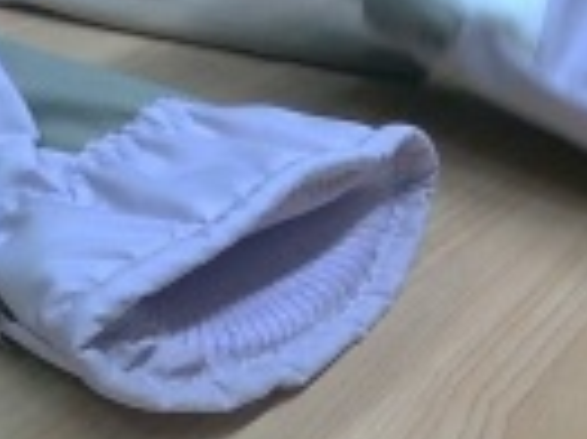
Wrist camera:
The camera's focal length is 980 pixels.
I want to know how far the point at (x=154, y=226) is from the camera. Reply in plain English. Along the camera's viewing axis, the point at (x=154, y=226) is 18.4 centimetres out.
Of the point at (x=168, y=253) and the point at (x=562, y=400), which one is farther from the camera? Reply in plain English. Measured from the camera, the farther of the point at (x=562, y=400) and the point at (x=168, y=253) is the point at (x=562, y=400).
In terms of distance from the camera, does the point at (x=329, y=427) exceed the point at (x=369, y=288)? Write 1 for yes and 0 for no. 0
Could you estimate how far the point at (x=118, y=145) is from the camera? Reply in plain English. The point at (x=118, y=145) is at a depth of 22.0 centimetres.
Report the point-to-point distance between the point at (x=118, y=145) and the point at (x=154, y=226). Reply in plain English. A straight line from the point at (x=118, y=145) to the point at (x=154, y=226) would be 4.2 centimetres long.
